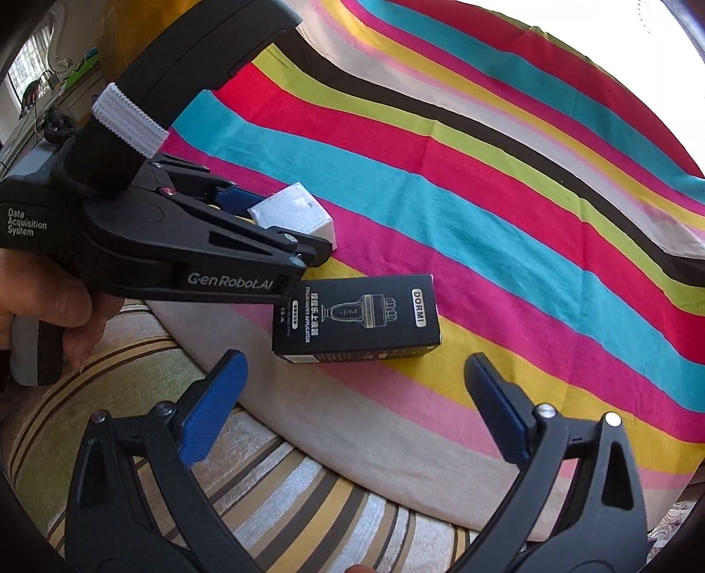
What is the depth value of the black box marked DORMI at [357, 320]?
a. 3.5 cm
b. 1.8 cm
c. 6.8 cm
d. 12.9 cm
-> d
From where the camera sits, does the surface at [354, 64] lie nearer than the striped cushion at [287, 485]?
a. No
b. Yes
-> a
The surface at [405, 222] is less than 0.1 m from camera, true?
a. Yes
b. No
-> b
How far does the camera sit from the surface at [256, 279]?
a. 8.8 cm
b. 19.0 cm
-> a
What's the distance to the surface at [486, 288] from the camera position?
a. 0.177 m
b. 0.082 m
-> a
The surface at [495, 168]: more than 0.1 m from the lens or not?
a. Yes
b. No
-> a
